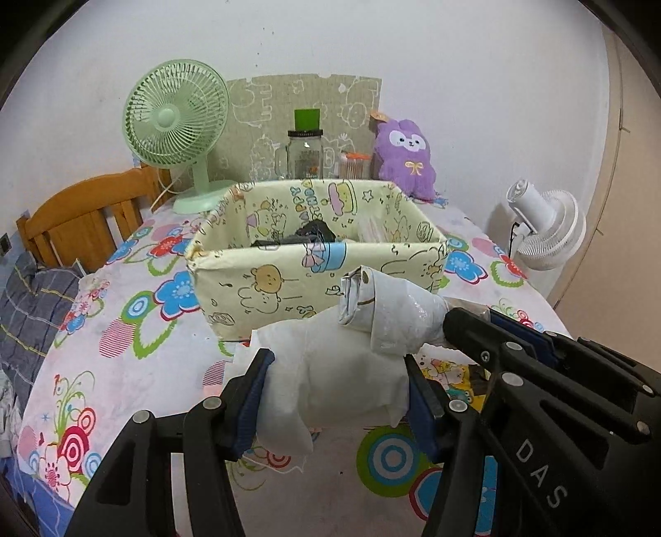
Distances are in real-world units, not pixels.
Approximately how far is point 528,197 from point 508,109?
302 mm

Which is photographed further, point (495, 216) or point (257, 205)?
point (495, 216)

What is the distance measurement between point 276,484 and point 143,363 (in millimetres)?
170

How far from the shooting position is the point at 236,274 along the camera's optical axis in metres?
0.161

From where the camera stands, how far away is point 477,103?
492mm

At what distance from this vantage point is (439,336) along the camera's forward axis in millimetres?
113

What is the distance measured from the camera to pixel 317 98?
0.489 metres

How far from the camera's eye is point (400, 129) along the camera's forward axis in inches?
20.11

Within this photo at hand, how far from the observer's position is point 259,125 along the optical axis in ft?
1.693

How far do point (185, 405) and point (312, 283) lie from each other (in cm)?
14.6

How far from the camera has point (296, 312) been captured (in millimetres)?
193

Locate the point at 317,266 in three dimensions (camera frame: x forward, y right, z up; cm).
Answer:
(16.8, -1.0, 1.5)

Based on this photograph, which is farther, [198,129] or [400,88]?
[400,88]

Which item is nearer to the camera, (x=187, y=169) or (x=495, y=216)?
(x=187, y=169)

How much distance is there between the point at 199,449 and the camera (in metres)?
0.051

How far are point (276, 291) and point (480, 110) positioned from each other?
77.0cm

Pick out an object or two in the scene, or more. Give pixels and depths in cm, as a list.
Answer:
- counter (124, 331): 21.7 cm

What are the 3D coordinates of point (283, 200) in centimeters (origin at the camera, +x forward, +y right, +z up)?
(28.1, -5.8, 10.3)
